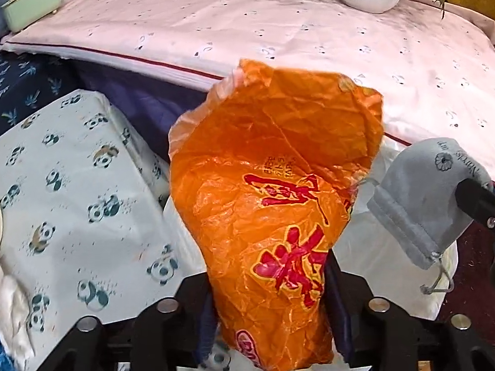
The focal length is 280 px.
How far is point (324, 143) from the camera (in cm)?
10.9
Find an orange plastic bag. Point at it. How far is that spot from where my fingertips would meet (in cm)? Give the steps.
Where the fingertips would meet: at (271, 251), depth ≈ 13.1 cm
Orange plastic bag: at (270, 164), depth ≈ 11.2 cm
Forward = object depth − fingertip depth = 11.2 − 13.1 = -1.9 cm
Right of the fingertips ≈ -0.1 cm
Down from the fingertips ≈ -4.1 cm
Distance = √(forward² + right² + down²) = √((-1.9)² + (-0.1)² + (-4.1)²) = 4.5 cm
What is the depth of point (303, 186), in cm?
10.8
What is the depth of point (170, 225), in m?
0.208
